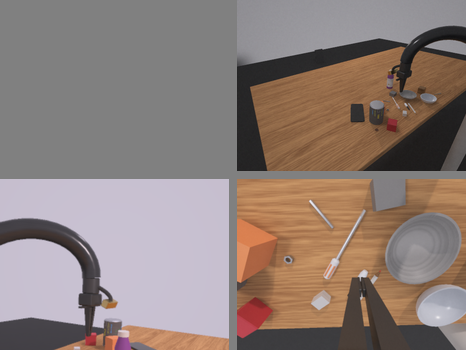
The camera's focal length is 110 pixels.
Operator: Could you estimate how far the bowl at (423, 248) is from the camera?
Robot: 18.5 centimetres
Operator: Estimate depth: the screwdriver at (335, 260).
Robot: 18.3 centimetres
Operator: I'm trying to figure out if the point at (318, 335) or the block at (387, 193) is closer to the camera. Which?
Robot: the block at (387, 193)
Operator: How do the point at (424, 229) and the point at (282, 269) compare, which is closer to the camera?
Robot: the point at (424, 229)
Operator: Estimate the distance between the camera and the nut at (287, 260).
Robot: 19.0 centimetres
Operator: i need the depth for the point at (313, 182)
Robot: 15.0 centimetres
